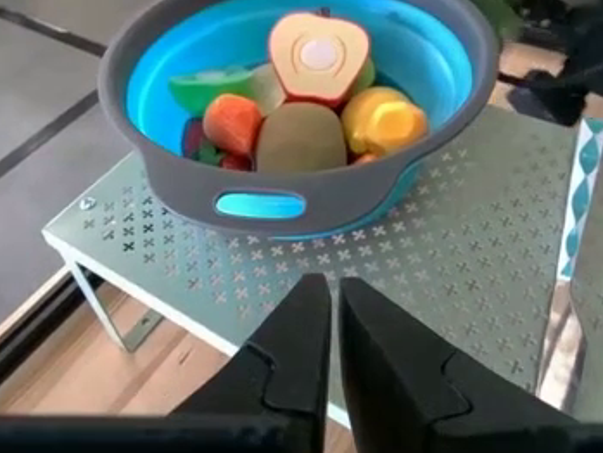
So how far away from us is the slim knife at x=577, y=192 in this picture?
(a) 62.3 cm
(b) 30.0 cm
(b) 30.0 cm
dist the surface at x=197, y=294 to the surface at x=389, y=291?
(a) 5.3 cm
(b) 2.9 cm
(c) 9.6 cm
(c) 9.6 cm
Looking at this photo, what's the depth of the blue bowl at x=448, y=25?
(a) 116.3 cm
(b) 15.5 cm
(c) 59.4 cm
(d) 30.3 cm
(d) 30.3 cm
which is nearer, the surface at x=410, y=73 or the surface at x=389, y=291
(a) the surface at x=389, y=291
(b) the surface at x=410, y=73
(a) the surface at x=389, y=291
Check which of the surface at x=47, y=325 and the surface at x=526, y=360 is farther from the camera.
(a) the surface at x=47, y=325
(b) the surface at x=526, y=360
(a) the surface at x=47, y=325
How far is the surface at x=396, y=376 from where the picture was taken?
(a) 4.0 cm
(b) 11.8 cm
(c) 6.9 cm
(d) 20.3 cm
(c) 6.9 cm
